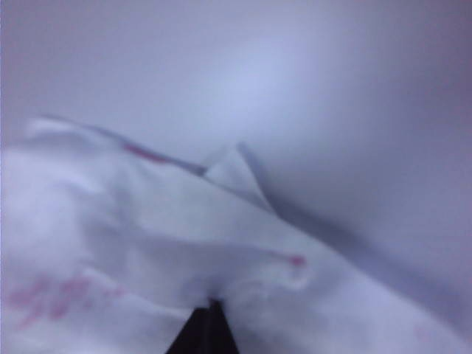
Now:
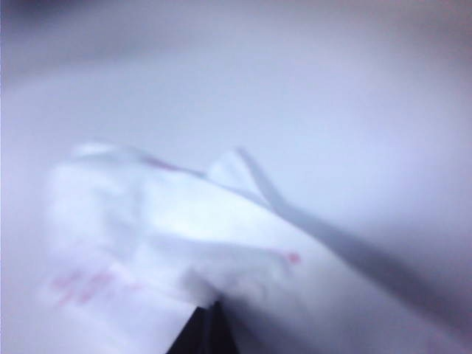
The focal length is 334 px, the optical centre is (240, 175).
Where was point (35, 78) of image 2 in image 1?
out of view
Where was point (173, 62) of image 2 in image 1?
out of view
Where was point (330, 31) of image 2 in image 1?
out of view
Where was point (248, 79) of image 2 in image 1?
out of view
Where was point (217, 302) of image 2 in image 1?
on the gripper
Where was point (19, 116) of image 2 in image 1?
out of view
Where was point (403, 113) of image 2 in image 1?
out of view
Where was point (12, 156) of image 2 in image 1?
out of view
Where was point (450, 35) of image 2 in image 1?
out of view
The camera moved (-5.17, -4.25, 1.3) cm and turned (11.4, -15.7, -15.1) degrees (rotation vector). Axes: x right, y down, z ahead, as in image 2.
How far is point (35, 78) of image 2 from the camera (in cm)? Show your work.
In image 1: out of view, so can't triangulate
Depth ≈ 15.4 cm
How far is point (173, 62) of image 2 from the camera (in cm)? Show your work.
In image 1: out of view, so can't triangulate
Depth ≈ 12.3 cm
